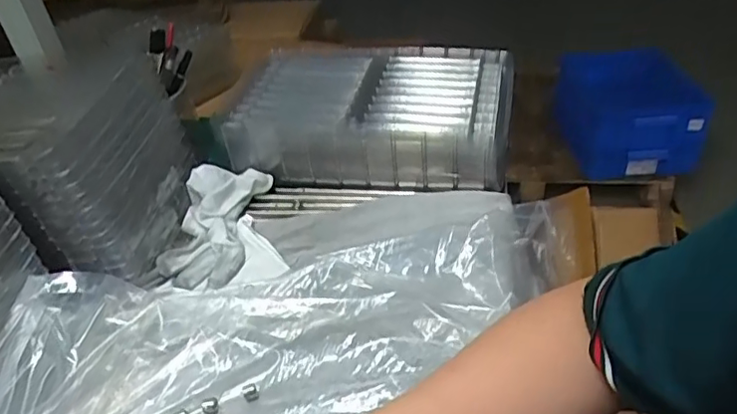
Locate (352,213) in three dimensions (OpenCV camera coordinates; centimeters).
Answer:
(-1.5, 0.6, 52.2)

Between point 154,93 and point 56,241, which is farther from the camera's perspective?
point 154,93

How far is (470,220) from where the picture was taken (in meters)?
0.516

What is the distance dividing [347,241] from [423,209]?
0.074 metres

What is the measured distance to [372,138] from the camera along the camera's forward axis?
546 millimetres

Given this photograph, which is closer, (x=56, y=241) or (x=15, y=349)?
(x=15, y=349)

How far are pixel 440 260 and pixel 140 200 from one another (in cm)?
25.2

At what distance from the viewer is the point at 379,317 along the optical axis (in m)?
0.432

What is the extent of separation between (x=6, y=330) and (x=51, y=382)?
4.6cm

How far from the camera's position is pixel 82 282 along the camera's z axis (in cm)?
39.9

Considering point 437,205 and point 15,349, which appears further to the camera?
point 437,205

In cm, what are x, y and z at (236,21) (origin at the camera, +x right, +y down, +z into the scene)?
(-25.9, -36.5, 114.7)

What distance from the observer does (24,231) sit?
16.49 inches

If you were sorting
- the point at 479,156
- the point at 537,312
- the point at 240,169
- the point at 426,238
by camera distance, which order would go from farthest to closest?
the point at 240,169, the point at 479,156, the point at 426,238, the point at 537,312

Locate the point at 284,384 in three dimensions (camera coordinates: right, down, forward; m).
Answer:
(-0.060, 0.126, 0.414)

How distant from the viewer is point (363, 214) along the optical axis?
521 mm

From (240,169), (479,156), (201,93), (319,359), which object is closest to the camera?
(319,359)

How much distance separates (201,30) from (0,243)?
52.7 centimetres

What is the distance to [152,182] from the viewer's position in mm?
509

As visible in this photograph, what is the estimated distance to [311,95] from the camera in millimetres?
602

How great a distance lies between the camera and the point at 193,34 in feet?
2.775

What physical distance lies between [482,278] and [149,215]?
0.284 m

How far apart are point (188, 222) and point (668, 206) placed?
139.1 centimetres
